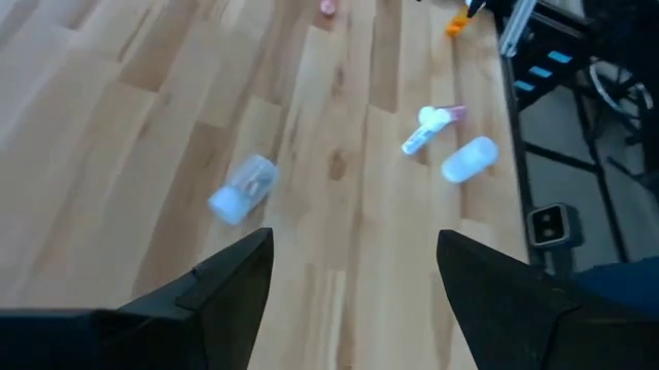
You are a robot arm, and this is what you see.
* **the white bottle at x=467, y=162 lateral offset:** 5.6in to the right
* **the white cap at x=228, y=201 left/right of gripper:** left
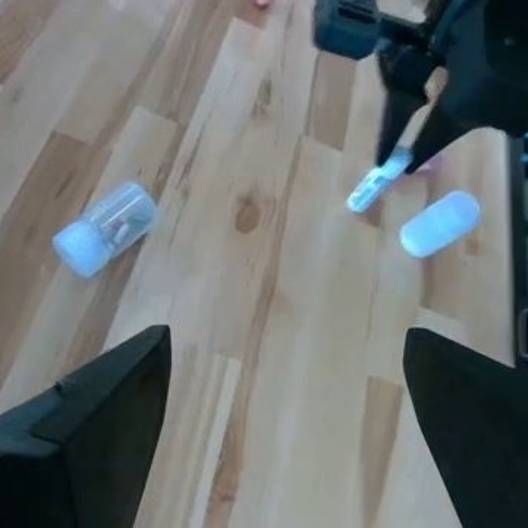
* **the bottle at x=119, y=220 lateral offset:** 3.8in to the left
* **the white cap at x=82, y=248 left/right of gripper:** left
